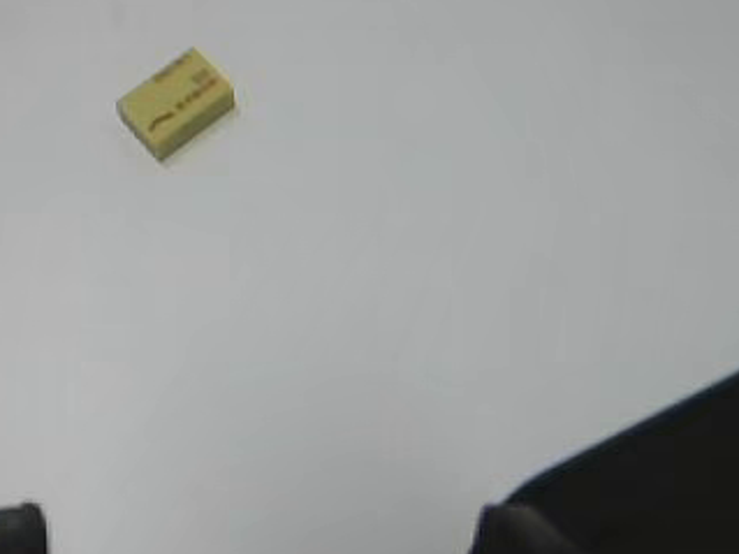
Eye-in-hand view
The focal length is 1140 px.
Q1. What's the range from the camera to the yellow eraser seen at 191,93, in cm? Number only.
A1. 35.7

Q2. Estimate the physical length of the yellow eraser seen at 191,93 from the picture. Give it in cm. Number only.
A2. 3.3

Q3. How wide does the hand have to open to take the yellow eraser seen at 191,93, in cm? Number only.
A3. 2.2

